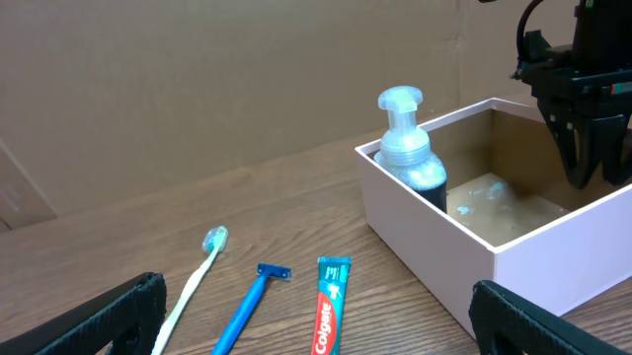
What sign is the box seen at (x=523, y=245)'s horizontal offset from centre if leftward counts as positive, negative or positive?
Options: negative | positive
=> negative
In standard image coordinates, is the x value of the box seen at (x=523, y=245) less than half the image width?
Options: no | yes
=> no
